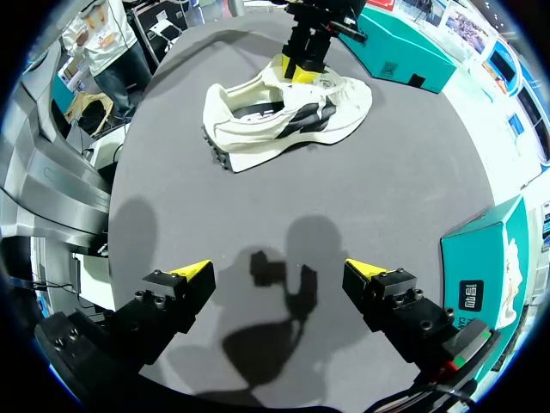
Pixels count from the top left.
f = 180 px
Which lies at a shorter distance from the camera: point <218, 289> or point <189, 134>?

point <218, 289>

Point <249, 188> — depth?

approx. 258 mm

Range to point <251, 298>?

approx. 212 mm

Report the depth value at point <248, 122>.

approx. 195 mm

